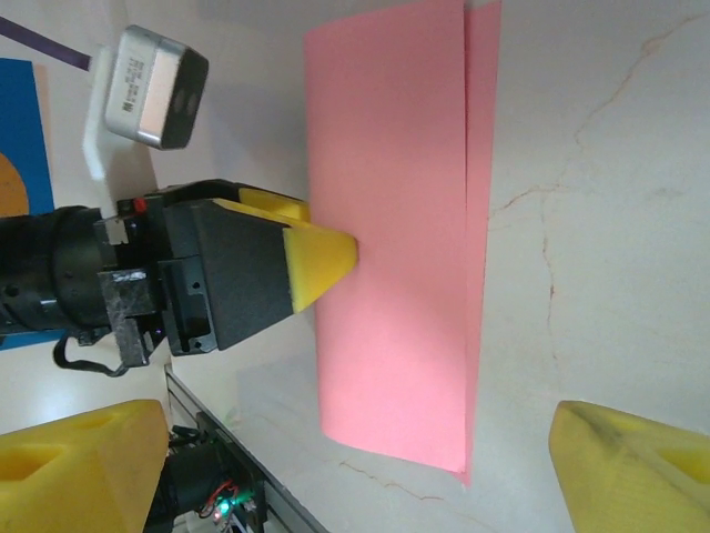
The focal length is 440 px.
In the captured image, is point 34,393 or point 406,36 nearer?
point 406,36

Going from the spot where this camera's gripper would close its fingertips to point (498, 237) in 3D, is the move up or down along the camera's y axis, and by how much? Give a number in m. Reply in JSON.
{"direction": "up", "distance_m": 0.045}

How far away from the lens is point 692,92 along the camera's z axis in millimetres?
110

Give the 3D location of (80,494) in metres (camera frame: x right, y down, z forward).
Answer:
(-0.042, 0.036, 0.067)

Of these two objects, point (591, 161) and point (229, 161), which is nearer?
point (591, 161)

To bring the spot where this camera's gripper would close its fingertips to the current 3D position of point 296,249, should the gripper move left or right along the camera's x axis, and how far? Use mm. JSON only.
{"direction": "left", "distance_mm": 24}

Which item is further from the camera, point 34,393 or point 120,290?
point 34,393

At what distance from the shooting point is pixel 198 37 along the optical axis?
1.339 feet

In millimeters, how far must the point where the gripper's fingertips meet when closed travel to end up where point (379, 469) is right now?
176

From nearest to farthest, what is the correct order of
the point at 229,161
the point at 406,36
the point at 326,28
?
1. the point at 406,36
2. the point at 326,28
3. the point at 229,161

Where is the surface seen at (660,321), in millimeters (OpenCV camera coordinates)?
(87, 16, 122)

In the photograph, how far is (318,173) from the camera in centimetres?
25.1

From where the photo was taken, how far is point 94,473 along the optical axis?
71mm

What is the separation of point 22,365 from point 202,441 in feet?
1.06

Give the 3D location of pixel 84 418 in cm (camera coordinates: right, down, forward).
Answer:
(-5.1, 2.9, 8.2)

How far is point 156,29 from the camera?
525 millimetres

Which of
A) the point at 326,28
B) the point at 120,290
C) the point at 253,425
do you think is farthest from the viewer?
the point at 253,425

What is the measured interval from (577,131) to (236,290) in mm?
132

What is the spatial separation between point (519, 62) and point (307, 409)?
256 millimetres

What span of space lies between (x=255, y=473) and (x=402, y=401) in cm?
26.9

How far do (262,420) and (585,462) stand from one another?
35.5cm

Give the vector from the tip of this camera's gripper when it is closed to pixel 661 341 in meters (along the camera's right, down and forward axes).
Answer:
(0.086, -0.012, 0.029)

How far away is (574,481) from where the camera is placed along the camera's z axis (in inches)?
3.36

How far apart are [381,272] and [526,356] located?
0.08 metres

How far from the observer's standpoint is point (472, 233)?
0.17 metres

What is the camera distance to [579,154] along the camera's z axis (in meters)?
0.14

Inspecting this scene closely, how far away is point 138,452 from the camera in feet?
0.27
